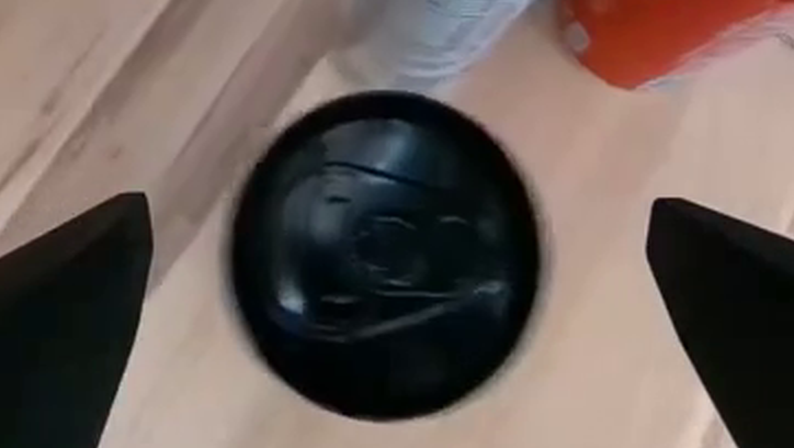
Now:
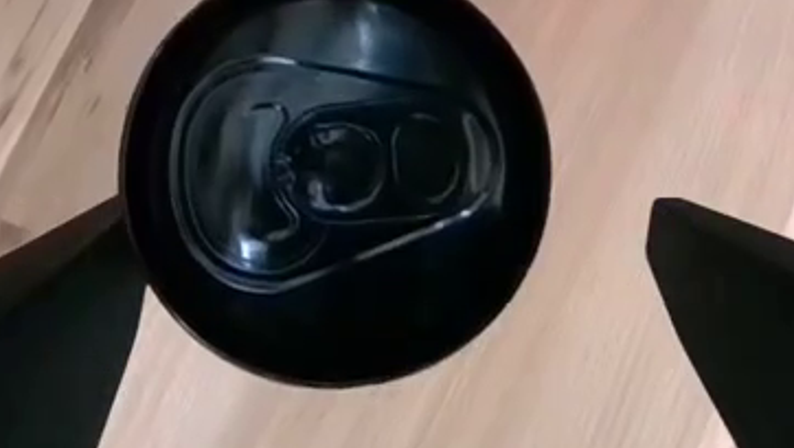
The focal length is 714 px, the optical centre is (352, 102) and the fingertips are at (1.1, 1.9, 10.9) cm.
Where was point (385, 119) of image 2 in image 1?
[425, 218]
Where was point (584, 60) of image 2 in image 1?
[572, 169]
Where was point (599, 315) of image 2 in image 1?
[559, 390]
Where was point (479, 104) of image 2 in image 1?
[494, 214]
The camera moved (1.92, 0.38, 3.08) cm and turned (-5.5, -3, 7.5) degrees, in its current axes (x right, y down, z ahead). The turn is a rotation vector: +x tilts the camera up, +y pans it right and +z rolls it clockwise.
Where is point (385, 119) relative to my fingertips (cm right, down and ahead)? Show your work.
In image 1: (425, 218)
Lens distortion: small
Corrected for the turn = (425, 218) rotated by (5.5, 3, -7.5) degrees = (472, 136)
Parallax in x = 472 − 385 = 87 px
Pixels from centre = 472 − 352 = 120 px
Depth = (focal length × move right − pixels from centre × move ahead) ÷ parallax = (714 × 1.92 − 120 × 3.08) ÷ 87 = (1370.88 − 369.6) ÷ 87 = 1001.28 ÷ 87 = 11.5 cm
Right of the camera = (x − centre x) × depth ÷ focal length = (385 − 352) × 11.5 ÷ 714 = 0.5 cm
Down from the camera = (y − centre y) × depth ÷ focal length = (119 − 102) × 11.5 ÷ 714 = 0.3 cm
From the fingertips = (right, down, depth) − fingertips = (0.5, 0.3, 11.5) − (1.1, 1.9, 10.9) = (-0.6, -1.6, 0.6) cm
Would closing now pinch that exact spot? maybe
